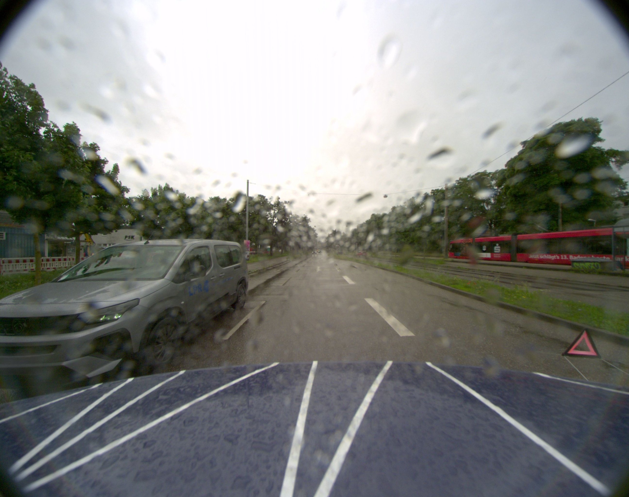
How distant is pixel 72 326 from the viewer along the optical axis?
2.15 meters

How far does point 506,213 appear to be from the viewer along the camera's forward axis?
4107 centimetres

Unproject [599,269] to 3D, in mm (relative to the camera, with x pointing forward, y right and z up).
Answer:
(13146, 16873, -1123)

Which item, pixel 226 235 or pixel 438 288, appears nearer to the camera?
pixel 438 288

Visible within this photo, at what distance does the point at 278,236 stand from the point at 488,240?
34.6 m

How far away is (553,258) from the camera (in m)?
20.9

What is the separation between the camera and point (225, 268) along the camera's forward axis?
5096 mm

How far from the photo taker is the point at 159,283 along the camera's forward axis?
10.2ft

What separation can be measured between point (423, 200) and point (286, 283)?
2832 inches

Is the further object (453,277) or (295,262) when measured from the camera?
(295,262)

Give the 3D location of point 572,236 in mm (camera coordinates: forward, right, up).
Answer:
(19468, 22625, 1272)

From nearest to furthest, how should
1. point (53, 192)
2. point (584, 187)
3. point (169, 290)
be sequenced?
point (169, 290) → point (53, 192) → point (584, 187)

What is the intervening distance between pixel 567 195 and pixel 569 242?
16.0 metres

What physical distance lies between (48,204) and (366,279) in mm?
12422

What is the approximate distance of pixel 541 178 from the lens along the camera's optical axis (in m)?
30.2

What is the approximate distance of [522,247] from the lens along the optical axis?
24.3m

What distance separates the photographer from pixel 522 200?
32.4 meters

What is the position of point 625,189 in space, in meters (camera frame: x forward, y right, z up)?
(39.87, 55.87, 11.12)

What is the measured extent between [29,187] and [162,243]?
21123mm

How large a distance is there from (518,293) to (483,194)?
51.9 metres

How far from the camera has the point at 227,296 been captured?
5006 millimetres

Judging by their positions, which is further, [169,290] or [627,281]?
[627,281]

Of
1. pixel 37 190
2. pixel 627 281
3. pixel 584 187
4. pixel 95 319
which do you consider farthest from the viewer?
pixel 584 187
